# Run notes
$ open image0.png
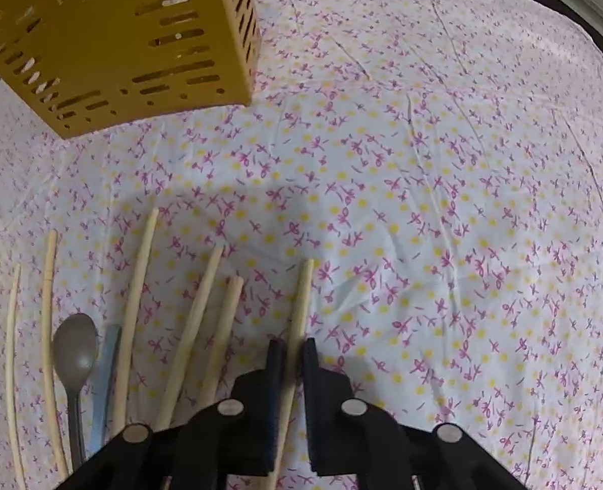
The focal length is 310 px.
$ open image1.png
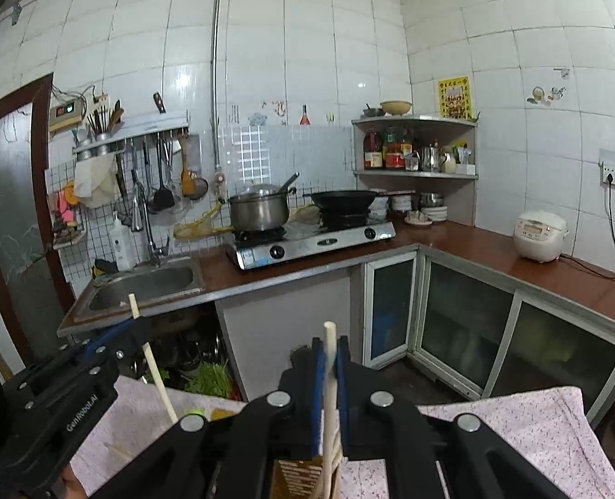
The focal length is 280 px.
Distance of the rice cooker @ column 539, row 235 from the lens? 84.8 centimetres.
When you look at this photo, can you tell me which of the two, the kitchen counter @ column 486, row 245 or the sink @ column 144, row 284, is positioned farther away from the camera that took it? The kitchen counter.
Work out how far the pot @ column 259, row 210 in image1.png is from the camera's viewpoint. 108.8 centimetres.
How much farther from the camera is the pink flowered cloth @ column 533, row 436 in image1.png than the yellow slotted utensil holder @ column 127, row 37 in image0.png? 14.8 centimetres.
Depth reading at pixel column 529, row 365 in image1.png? 76.8 centimetres.
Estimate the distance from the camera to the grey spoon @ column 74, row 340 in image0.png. 12.5 centimetres.
